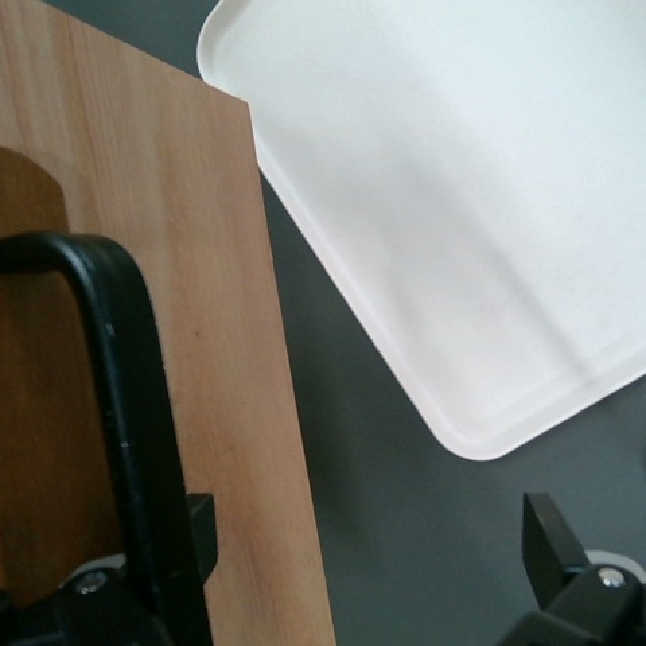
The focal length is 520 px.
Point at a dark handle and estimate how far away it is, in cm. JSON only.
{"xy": [109, 288], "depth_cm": 10.2}
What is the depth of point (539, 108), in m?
0.31
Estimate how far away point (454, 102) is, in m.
0.33
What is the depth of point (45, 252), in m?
0.11
